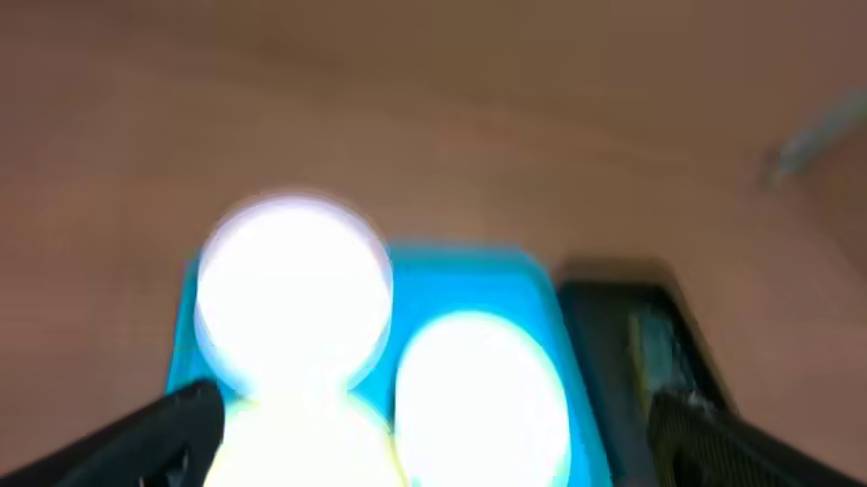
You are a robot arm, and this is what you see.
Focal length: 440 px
The gap between the jaw tips and the plates at [294, 292] is about 394 millimeters.
